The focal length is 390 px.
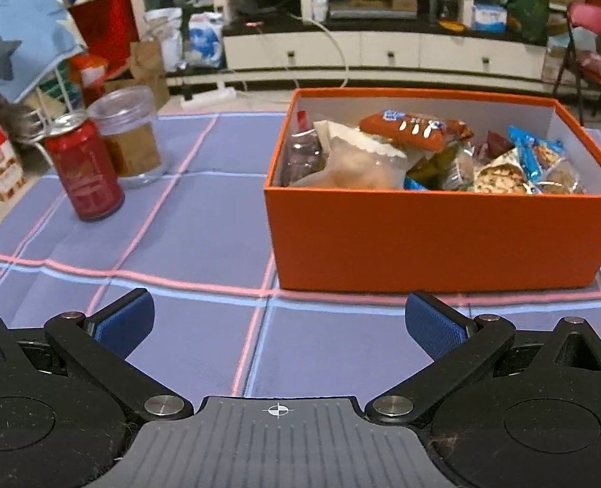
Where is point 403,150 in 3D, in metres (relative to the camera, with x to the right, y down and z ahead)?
(0.078, -0.068, 0.278)

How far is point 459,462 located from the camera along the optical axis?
0.05 meters

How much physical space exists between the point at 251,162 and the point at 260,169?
0.065 ft

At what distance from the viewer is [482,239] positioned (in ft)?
0.84

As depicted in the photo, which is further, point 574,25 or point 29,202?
point 574,25

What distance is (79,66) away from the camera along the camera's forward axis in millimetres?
1401

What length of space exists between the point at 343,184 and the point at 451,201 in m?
0.08

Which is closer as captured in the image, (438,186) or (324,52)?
(438,186)

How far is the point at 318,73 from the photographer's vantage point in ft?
4.90

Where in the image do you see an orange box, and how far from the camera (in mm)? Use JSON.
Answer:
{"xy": [441, 234], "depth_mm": 256}

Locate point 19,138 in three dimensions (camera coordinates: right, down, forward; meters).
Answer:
(-1.056, -0.367, 1.142)

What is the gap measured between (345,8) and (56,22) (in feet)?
3.79

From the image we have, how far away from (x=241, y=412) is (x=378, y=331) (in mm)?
234

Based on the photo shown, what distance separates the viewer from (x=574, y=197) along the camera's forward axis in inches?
8.68

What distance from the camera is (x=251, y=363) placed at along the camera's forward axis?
0.27 meters

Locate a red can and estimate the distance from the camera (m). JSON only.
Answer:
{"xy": [87, 169], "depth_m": 0.363}

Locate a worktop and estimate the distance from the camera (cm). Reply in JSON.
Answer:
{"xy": [191, 239], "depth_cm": 37.3}

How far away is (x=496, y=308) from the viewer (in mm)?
288

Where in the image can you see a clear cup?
[129,138]

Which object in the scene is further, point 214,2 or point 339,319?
point 214,2

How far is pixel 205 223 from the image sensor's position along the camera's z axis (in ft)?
1.27
